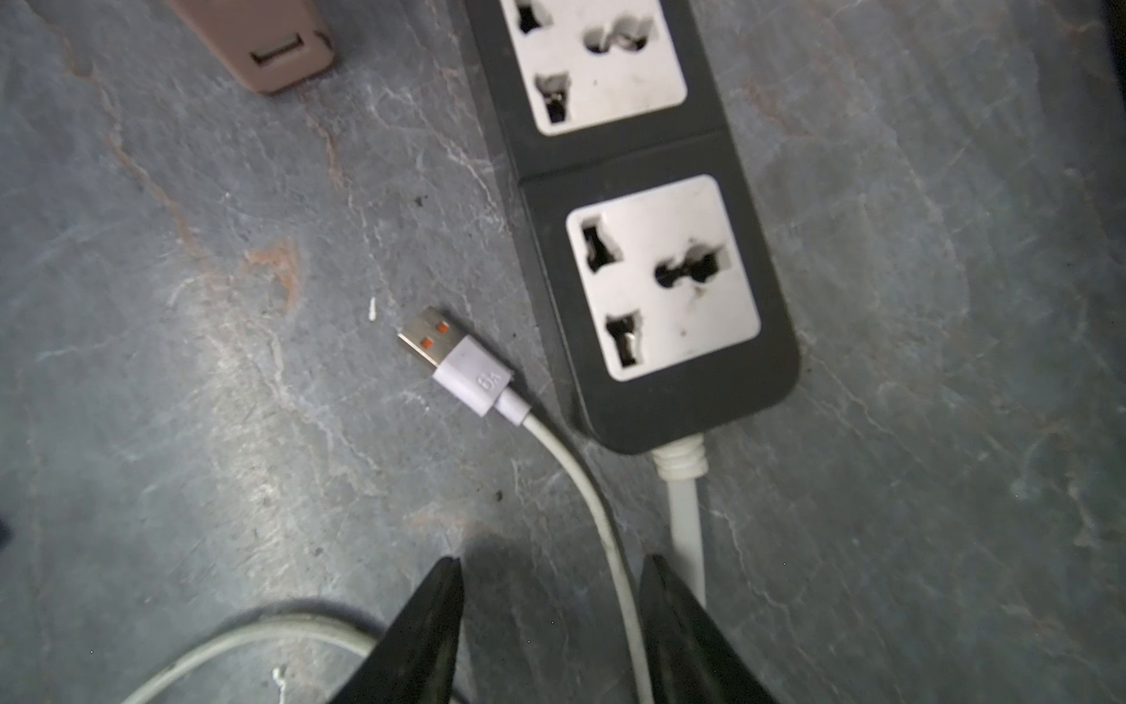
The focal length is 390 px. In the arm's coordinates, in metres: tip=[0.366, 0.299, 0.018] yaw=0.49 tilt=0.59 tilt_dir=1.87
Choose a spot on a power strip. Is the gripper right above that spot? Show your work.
Power strip: pixel (621, 158)
Where the gripper would land: (550, 561)
Offset right in the picture ≈ 0.011 m
Offset up in the picture ≈ 0.086 m
Picture right, in the arm's axes = (cos(yaw), sin(yaw)) = (cos(0.49), sin(0.49)) = (0.882, 0.471)
Picture up, in the arm's axes = (-sin(yaw), cos(yaw)) = (-0.471, 0.882)
Move = offset right × picture right + offset up × picture up = 0.011 × (0.882, 0.471) + 0.086 × (-0.471, 0.882) = (-0.031, 0.081) m
Target = tip + move = (0.366, 0.299) + (-0.031, 0.081) = (0.335, 0.380) m
Distance to move = √((-0.031)² + 0.081²) = 0.087 m
Lined up (within 0.02 m)? 0.087 ≥ 0.02, so no
